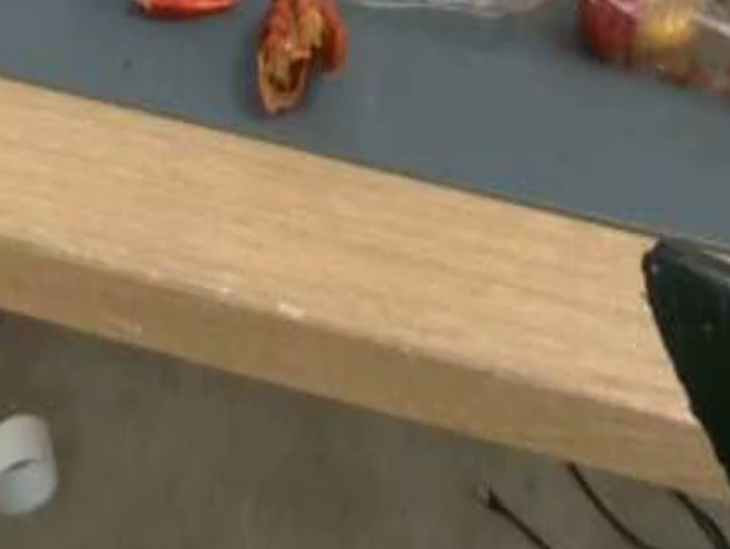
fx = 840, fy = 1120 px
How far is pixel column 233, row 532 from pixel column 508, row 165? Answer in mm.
790 millimeters.

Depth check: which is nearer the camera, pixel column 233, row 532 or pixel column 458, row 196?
Pixel column 458, row 196.

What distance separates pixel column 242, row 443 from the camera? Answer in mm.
1055 millimeters.

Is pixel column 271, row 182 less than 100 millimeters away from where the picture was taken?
No.

